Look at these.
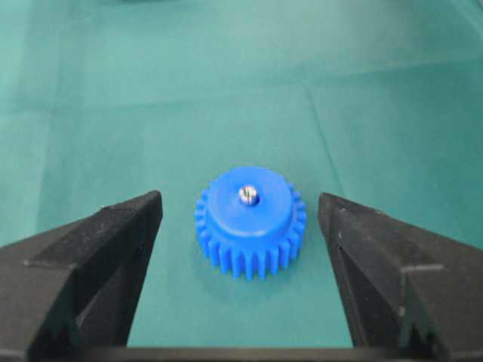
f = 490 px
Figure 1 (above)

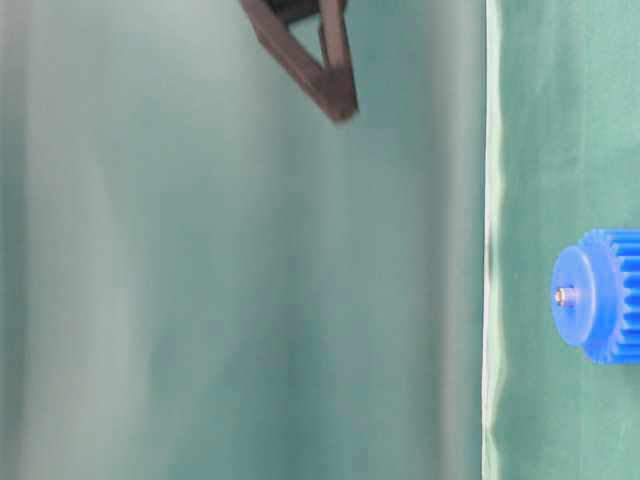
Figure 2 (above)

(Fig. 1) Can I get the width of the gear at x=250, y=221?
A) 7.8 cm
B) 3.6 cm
A
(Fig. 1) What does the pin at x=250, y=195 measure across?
1.3 cm
